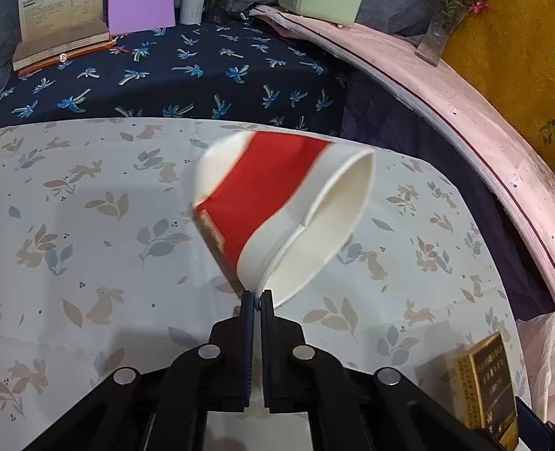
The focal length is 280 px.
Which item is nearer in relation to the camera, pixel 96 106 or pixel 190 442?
pixel 190 442

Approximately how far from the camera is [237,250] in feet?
0.41

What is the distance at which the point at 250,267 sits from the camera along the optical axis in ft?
0.39

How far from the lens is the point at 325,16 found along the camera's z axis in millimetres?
546

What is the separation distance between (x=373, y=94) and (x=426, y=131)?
6.18 inches

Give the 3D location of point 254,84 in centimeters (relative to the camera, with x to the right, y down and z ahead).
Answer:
(-3.7, -24.7, 43.5)

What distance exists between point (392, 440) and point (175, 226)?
157 mm

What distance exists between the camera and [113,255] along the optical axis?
5.55 inches

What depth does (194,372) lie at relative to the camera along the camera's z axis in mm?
66

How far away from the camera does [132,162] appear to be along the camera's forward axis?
18.5 cm

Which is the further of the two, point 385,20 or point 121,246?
point 385,20

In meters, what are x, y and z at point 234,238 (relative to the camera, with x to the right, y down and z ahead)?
(-0.020, 0.006, 0.128)

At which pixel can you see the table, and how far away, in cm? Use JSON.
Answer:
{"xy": [33, 249], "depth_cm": 12.4}

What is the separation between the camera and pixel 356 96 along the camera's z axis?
1.913 ft

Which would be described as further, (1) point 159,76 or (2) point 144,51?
(2) point 144,51

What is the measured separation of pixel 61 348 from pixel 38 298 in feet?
0.12

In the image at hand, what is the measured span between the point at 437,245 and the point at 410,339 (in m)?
0.10

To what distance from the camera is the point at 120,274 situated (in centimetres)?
13.5

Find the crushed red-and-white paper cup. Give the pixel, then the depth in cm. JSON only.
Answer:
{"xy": [279, 214], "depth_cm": 11.7}
